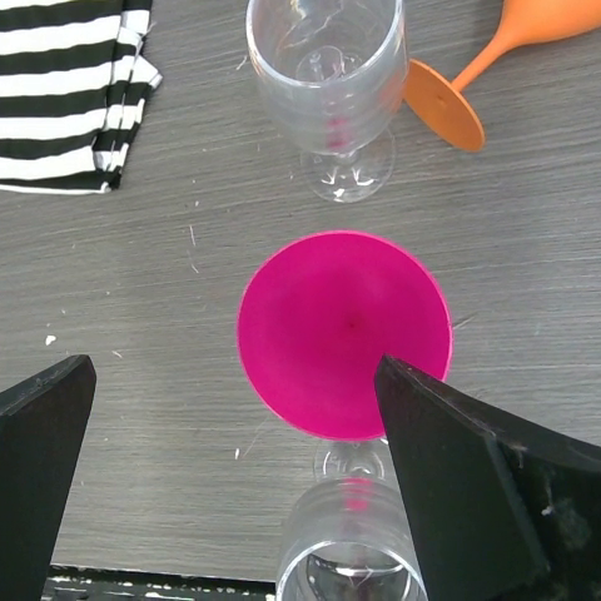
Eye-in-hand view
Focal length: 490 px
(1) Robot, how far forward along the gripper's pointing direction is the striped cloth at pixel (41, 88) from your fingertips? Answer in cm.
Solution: Still 32.3 cm.
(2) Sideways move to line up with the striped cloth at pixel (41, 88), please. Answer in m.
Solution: Roughly 0.165 m left for the striped cloth at pixel (41, 88).
